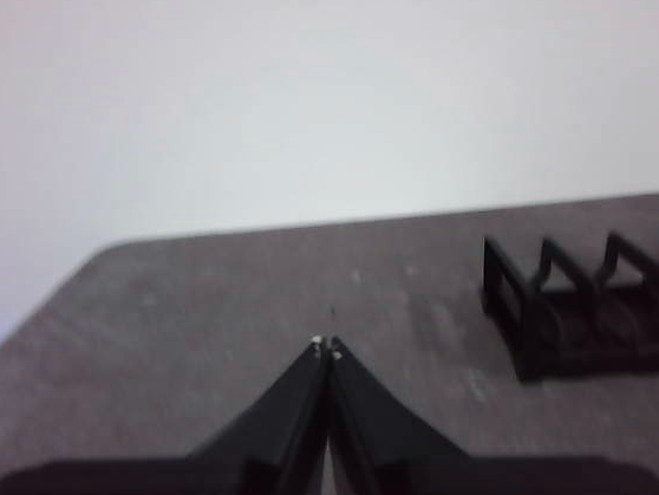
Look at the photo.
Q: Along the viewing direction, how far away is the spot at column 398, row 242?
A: Around 71.3 cm
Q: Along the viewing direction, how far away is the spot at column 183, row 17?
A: Around 70.9 cm
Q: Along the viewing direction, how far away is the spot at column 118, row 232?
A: Around 80.5 cm
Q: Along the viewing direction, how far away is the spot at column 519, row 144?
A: Around 79.5 cm
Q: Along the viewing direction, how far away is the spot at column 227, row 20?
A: Around 71.3 cm
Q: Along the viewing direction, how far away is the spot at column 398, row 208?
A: Around 81.7 cm
